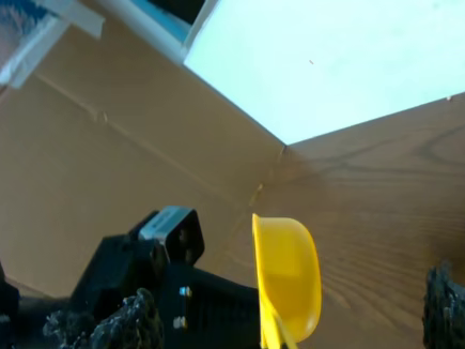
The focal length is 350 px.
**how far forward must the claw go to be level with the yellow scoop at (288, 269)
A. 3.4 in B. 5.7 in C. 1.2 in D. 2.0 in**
D.

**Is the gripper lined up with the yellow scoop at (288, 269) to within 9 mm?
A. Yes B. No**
B.

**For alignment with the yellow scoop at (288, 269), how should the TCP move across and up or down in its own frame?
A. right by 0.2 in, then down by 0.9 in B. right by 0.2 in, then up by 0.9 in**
A.

